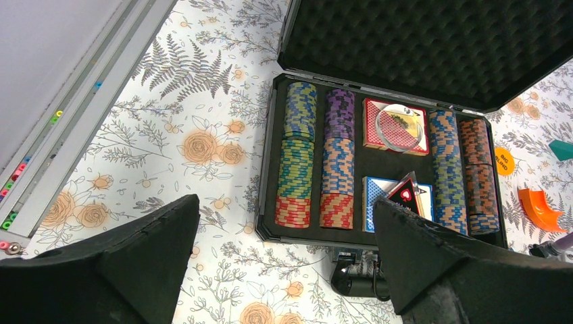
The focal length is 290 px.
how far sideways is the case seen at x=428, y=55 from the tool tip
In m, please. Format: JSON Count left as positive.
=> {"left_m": -0.181}
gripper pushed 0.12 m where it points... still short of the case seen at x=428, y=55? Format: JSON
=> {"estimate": true}
